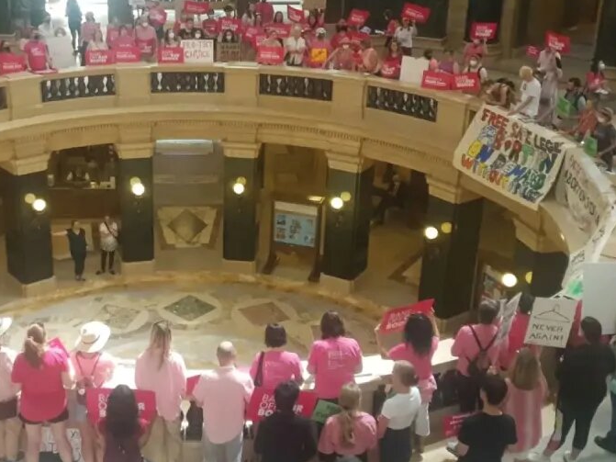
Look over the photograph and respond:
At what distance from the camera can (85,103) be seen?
65.2 ft

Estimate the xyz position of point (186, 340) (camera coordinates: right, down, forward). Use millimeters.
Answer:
(-2532, 2286, 19837)

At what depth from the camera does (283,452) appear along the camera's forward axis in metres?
7.62

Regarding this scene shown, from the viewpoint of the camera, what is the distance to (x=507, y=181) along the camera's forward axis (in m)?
17.1

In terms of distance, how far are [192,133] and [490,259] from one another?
7.06m

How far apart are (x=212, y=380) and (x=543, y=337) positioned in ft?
10.7

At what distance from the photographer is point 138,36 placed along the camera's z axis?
1992cm

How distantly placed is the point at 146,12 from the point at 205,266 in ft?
20.3

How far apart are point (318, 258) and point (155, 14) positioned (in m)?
6.69

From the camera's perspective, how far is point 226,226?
72.6ft

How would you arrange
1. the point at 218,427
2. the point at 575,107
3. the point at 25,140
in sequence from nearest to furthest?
the point at 218,427 < the point at 575,107 < the point at 25,140

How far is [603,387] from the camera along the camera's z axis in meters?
8.82

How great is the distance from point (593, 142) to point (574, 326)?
20.9ft

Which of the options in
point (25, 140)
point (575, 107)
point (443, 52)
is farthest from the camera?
point (443, 52)

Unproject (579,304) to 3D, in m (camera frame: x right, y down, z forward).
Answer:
(2.72, 0.74, 9.99)

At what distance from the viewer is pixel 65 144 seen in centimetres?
1988

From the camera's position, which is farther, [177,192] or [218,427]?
[177,192]

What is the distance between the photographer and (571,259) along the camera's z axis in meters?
13.4

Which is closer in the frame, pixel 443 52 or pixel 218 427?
pixel 218 427

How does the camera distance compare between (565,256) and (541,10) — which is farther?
(541,10)

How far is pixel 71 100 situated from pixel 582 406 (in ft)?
45.3

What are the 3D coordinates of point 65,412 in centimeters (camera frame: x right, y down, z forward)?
(-222, 167, 861)

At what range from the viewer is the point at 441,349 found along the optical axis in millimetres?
10252
